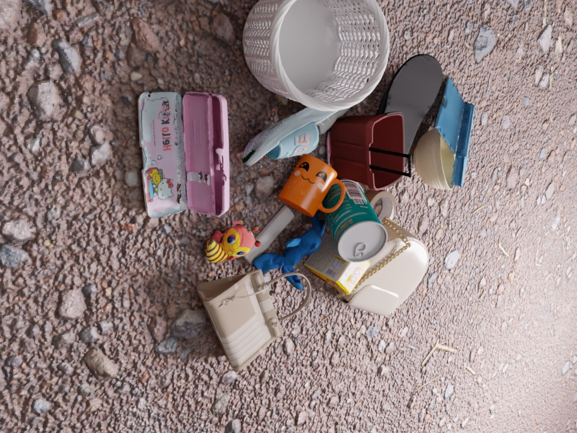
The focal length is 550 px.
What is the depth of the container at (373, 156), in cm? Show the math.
Edges: (327, 156), (410, 156)
Physical size ≈ 16.3 cm
Size in the image = 410 - 327 = 83 px
Depth = focal length × physical size / size in the image = 550 × 16.3 / 83 = 108.0 cm
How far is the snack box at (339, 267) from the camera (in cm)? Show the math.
Edges: (309, 255), (355, 287)
Physical size ≈ 11.7 cm
Size in the image = √((355 - 309)² + (287 - 255)²) = 56 px
Depth = focal length × physical size / size in the image = 550 × 11.7 / 56 = 114.9 cm
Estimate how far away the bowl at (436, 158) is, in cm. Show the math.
Edges: (434, 127), (434, 188)
Physical size ≈ 14.1 cm
Size in the image = 188 - 127 = 61 px
Depth = focal length × physical size / size in the image = 550 × 14.1 / 61 = 127.1 cm
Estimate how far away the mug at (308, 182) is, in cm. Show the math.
Edges: (290, 175), (341, 205)
Physical size ≈ 11.4 cm
Size in the image = √((341 - 290)² + (205 - 175)²) = 59 px
Depth = focal length × physical size / size in the image = 550 × 11.4 / 59 = 106.3 cm
